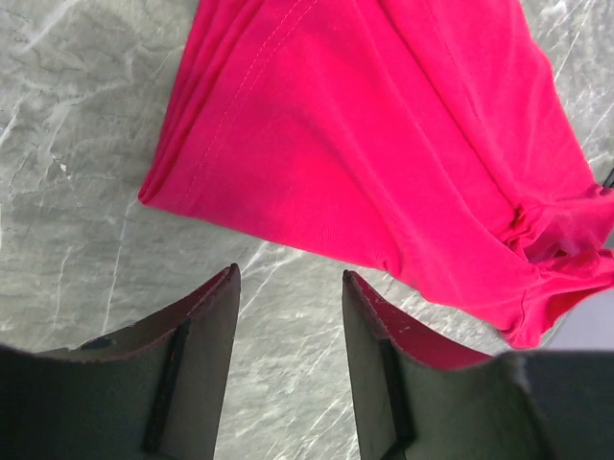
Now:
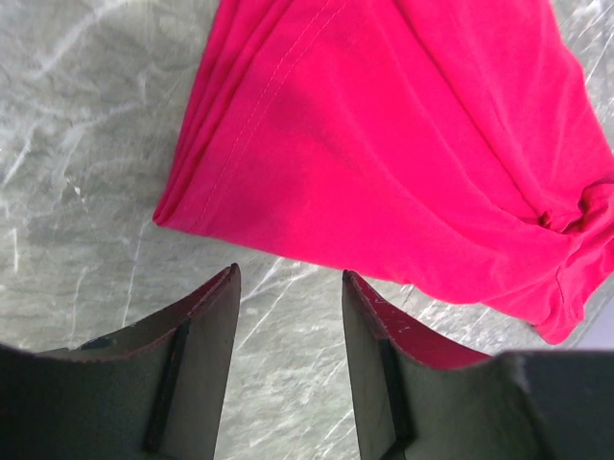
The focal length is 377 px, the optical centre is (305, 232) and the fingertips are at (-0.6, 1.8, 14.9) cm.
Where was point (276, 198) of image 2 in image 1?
[261, 182]
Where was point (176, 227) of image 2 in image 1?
[161, 207]
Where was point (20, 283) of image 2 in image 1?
[4, 261]
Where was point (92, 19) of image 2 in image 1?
out of view
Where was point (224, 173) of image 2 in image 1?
[208, 154]
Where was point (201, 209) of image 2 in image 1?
[185, 190]
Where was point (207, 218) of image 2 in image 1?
[192, 200]
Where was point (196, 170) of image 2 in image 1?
[180, 150]
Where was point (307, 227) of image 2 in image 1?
[291, 212]
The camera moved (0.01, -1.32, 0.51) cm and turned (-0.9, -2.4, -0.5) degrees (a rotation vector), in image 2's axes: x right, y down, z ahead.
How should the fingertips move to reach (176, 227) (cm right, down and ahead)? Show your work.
In image 1: (161, 207)
Lens distortion: small
With the camera's turn undone = (161, 207) rotated by (0.9, 2.4, 0.5) degrees = (179, 200)
Parallax in y = 200 - 227 = -27 px
Pixels from centre = 200 - 232 = -32 px
Depth = (focal length * move down - pixels from centre * move ahead) / parallax = (377 * (-1.32) - (-32) * 0.51) / (-27) = (-497.64 - (-16.32)) / (-27) = -481.32 / (-27) = 17.8 cm
Right of the camera = (x - centre x) * depth / focal length = (176 - 305) * 17.8 / 377 = -6.1 cm
Down from the camera = (y - centre y) * depth / focal length = (227 - 232) * 17.8 / 377 = -0.2 cm
From the fingertips = (right, down, depth) - fingertips = (-6.1, -0.2, 17.8) - (-0.6, 1.8, 14.9) = (-5.5, -2.0, 2.9) cm
Between the fingers? no
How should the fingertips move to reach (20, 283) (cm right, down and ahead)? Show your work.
In image 1: (4, 261)
Lens distortion: small
With the camera's turn undone = (4, 261) rotated by (0.9, 2.4, 0.5) degrees = (29, 252)
Parallax in y = 252 - 283 = -31 px
Pixels from centre = 252 - 232 = 20 px
Depth = (focal length * move down - pixels from centre * move ahead) / parallax = (377 * (-1.32) - 20 * 0.51) / (-31) = (-497.64 - 10.2) / (-31) = -507.84 / (-31) = 16.4 cm
Right of the camera ≈ -12.6 cm
Down from the camera ≈ 2.2 cm
From the fingertips = (right, down, depth) - fingertips = (-12.6, 2.2, 16.4) - (-0.6, 1.8, 14.9) = (-12.0, 0.4, 1.5) cm
Between the fingers? no
